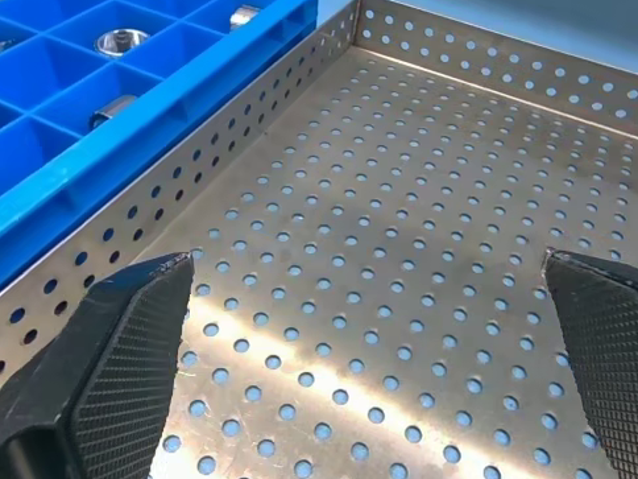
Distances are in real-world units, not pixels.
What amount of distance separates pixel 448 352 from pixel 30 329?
6.78 inches

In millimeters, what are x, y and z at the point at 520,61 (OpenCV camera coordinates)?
(137, -122, 350)

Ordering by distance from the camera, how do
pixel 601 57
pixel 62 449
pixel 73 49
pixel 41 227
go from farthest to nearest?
1. pixel 601 57
2. pixel 73 49
3. pixel 41 227
4. pixel 62 449

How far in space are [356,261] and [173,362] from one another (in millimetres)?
173

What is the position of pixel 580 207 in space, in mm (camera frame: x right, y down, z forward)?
(150, -18, 300)

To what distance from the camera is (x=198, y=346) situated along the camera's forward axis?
0.732ft

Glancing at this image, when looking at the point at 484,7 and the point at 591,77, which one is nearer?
the point at 591,77

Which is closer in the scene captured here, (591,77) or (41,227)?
(41,227)

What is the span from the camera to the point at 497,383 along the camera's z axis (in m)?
0.225

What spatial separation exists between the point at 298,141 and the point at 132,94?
3.92 inches

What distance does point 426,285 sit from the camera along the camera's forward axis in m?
0.255

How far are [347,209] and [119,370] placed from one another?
0.221 metres

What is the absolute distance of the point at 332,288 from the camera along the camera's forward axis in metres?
0.249

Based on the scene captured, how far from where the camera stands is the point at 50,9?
1.119 ft

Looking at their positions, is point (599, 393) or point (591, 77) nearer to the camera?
point (599, 393)

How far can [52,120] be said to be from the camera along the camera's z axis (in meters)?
0.256

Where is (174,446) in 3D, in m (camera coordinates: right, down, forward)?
(-0.054, 0.077, 0.196)

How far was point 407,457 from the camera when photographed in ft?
0.664

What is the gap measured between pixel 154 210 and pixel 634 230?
0.259 meters

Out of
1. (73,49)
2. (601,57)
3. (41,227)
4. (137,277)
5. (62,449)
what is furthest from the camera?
(601,57)

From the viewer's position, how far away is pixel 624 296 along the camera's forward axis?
0.080 metres

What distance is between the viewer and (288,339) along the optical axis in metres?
0.229

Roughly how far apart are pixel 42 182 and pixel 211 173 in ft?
0.328
